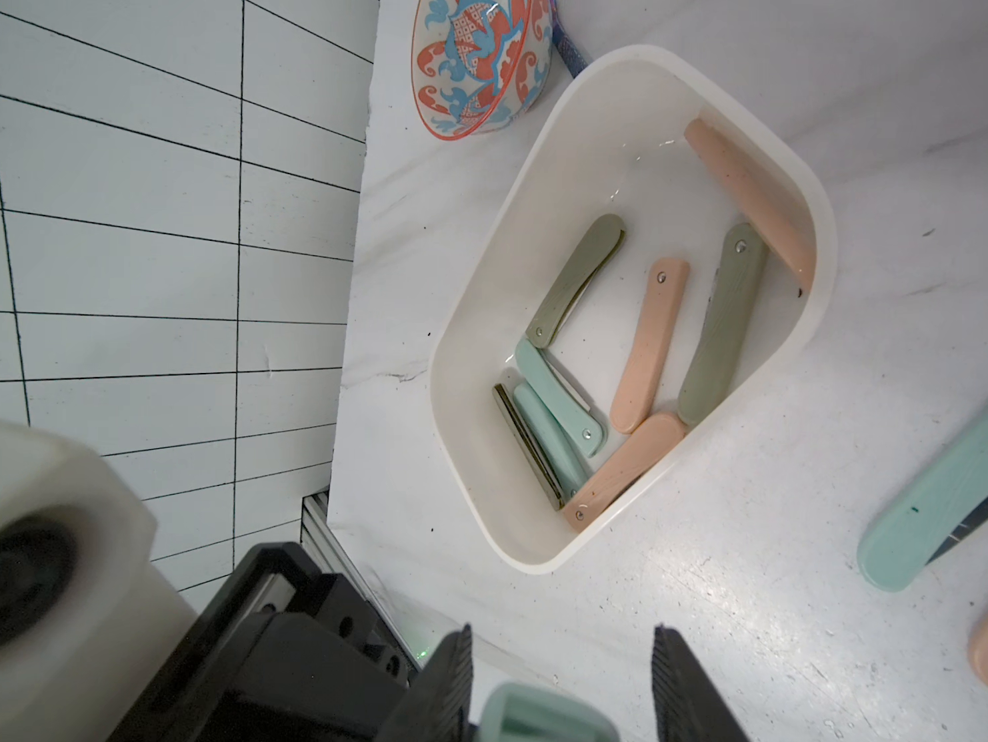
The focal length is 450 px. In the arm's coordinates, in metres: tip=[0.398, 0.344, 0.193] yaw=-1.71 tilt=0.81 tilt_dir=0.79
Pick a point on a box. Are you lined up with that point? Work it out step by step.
Box: at (631, 59)
Going straight down, the gripper lands at: (783, 505)
Offset right in the image ≈ -0.047 m
Offset up in the image ≈ 0.189 m
Image right, in the arm's axes = (cos(yaw), sin(yaw)) = (cos(-1.71), sin(-1.71)) = (-0.139, -0.990)
Image up, in the arm's axes = (-sin(yaw), cos(yaw)) = (0.990, -0.139)
Move = offset right * image right + offset up * image up = -0.047 * (-0.139, -0.990) + 0.189 * (0.990, -0.139) = (0.194, 0.020) m
Goal = tip + move = (0.398, 0.344) + (0.194, 0.020) = (0.592, 0.364) m
Distance to move = sqrt(0.194^2 + 0.020^2) = 0.195 m
Lined up (within 0.02 m)? 0.195 >= 0.02, so no
